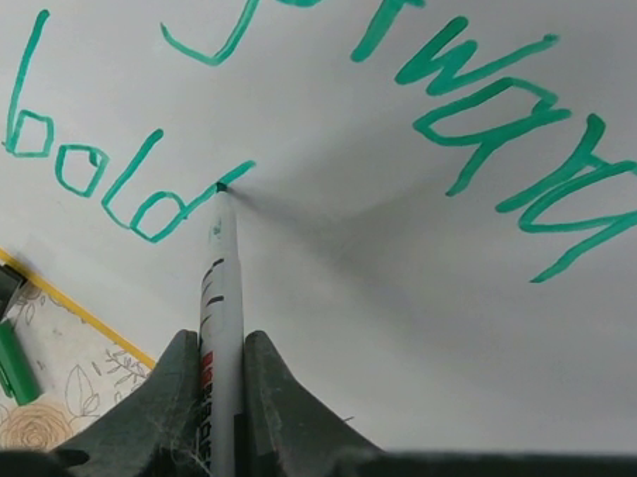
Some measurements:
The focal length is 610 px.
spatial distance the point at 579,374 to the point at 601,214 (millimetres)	51
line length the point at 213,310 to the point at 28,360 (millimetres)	193
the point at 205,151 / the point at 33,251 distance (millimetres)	116
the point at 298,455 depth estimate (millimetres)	75
